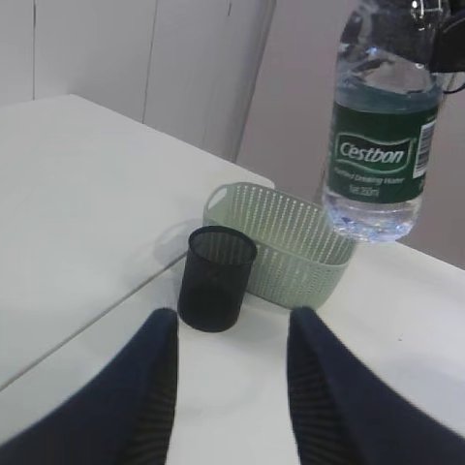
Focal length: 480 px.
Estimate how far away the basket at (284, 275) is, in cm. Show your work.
True size ≈ 19.3 cm
Edges: (203, 215), (341, 274)
Apparent size = √((341 − 203)² + (274 − 215)²) = 150 px
Depth = focal length × true size ÷ apparent size = 480 × 19.3 ÷ 150 = 61.8 cm
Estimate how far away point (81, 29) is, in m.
1.13
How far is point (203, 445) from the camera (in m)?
0.45
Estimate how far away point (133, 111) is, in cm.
142.3
